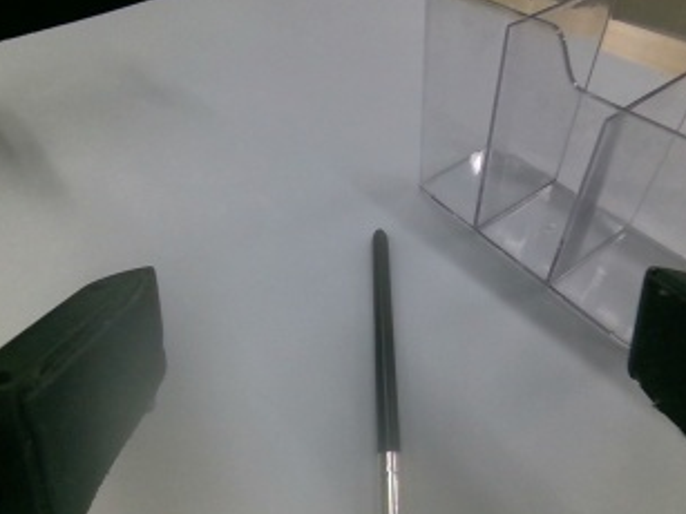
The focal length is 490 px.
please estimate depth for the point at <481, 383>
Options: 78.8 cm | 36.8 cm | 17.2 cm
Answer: 17.2 cm
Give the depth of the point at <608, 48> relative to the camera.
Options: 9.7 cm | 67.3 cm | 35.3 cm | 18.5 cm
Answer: 18.5 cm
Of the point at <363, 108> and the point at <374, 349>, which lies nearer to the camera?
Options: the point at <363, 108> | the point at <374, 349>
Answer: the point at <374, 349>
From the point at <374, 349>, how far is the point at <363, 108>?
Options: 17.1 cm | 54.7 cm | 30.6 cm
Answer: 17.1 cm
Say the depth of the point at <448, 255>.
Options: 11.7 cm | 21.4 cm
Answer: 21.4 cm
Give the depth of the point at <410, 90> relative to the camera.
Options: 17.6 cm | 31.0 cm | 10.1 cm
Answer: 31.0 cm
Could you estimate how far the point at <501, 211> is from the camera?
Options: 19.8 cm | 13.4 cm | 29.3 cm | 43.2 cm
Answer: 19.8 cm
